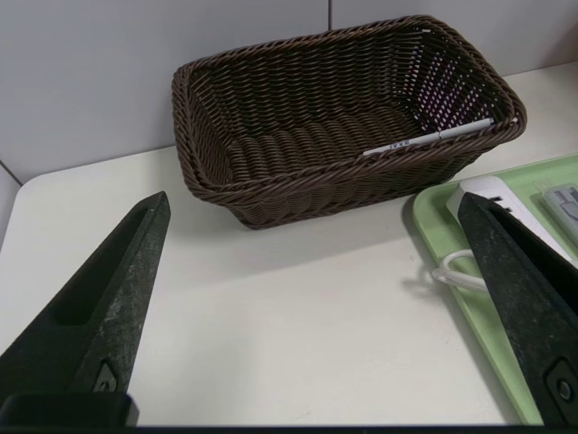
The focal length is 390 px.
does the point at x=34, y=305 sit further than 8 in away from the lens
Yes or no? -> yes
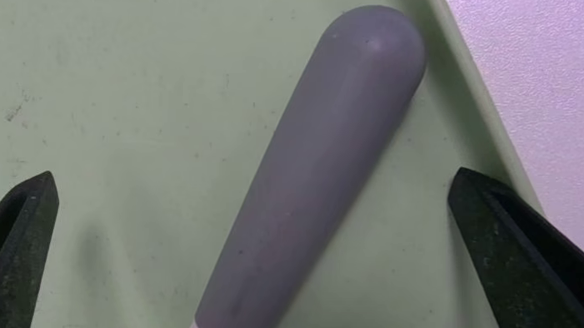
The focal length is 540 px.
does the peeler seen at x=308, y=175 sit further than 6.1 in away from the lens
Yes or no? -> no
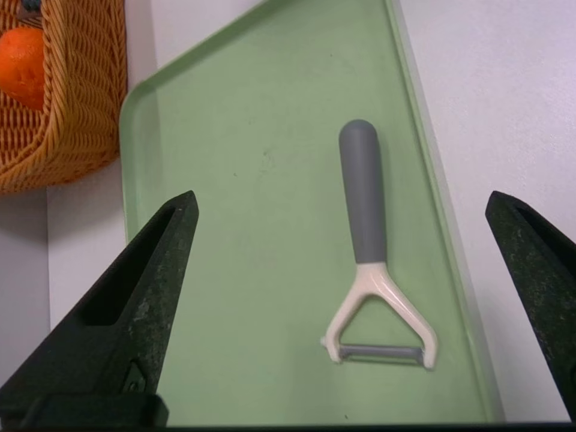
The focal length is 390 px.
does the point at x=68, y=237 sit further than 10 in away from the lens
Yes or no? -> yes
